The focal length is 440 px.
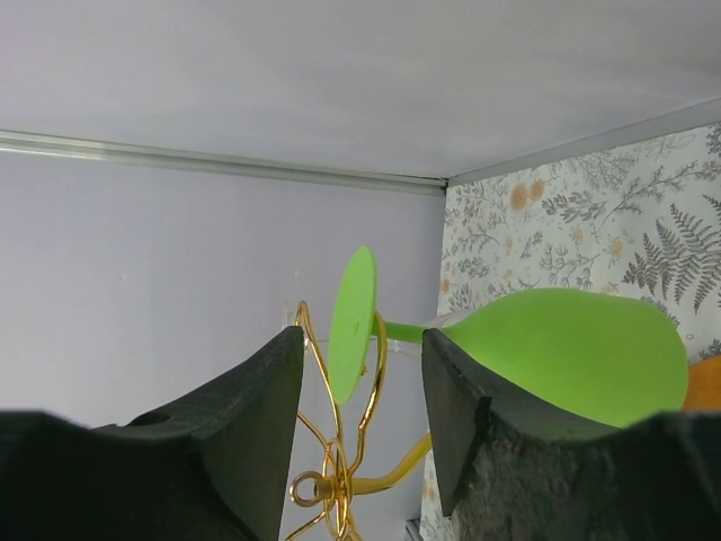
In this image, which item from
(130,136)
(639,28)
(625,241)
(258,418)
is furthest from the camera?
(130,136)

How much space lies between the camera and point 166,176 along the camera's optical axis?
2.550 feet

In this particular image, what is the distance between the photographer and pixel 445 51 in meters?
0.319

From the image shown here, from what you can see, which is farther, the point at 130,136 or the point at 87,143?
the point at 87,143

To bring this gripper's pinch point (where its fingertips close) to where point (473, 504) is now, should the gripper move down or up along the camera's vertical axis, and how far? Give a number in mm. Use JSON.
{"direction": "down", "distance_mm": 22}

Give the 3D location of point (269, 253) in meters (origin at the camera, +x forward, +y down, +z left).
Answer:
(0.839, -0.043, 0.180)

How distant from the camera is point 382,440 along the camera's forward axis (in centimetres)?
93.7

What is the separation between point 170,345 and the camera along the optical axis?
807mm

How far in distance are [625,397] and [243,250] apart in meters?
0.717

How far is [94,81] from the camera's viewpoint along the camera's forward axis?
1.406ft

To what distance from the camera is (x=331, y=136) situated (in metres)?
0.591

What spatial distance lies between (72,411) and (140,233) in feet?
1.109

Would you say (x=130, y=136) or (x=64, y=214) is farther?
(x=64, y=214)

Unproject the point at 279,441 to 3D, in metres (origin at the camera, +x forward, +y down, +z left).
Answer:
(0.103, 0.039, 0.020)

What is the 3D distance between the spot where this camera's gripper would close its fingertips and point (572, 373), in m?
0.119

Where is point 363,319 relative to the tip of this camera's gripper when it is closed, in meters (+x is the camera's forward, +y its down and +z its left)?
(0.042, 0.000, 0.000)

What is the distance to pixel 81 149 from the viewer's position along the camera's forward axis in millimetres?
725

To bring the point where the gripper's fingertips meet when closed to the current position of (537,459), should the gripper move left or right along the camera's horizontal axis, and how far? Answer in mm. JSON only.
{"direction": "right", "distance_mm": 19}

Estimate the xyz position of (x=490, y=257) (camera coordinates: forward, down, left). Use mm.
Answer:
(697, -29, -199)

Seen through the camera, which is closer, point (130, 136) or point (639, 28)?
point (639, 28)

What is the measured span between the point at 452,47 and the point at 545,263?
342 millimetres

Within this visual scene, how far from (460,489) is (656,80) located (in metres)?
0.385

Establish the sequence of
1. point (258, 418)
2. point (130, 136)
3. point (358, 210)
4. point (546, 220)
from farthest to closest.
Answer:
point (358, 210) > point (130, 136) > point (546, 220) > point (258, 418)

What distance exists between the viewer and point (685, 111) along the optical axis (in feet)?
1.296

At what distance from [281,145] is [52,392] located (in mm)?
588

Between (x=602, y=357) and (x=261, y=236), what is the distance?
0.702 m

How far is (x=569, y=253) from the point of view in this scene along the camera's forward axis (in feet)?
1.737
